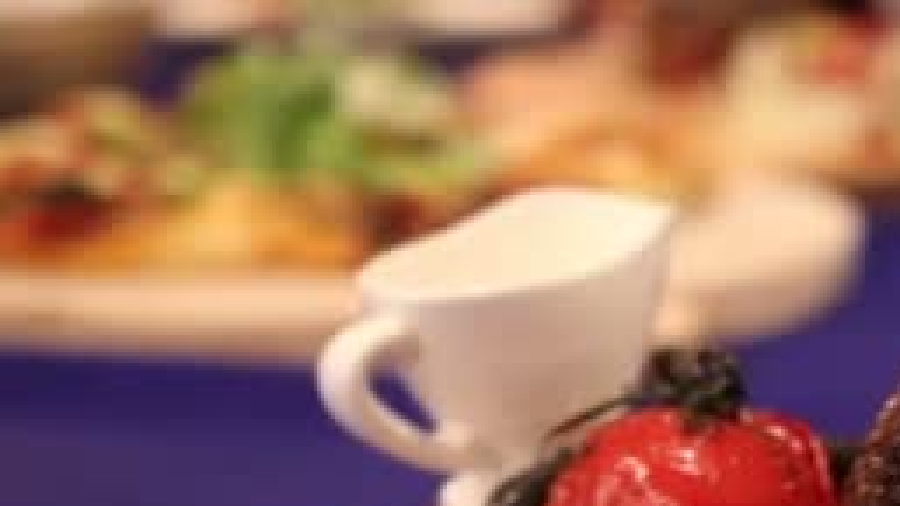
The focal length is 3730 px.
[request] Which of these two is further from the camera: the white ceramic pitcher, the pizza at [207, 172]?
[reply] the pizza
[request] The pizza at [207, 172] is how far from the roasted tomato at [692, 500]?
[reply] 0.576 metres
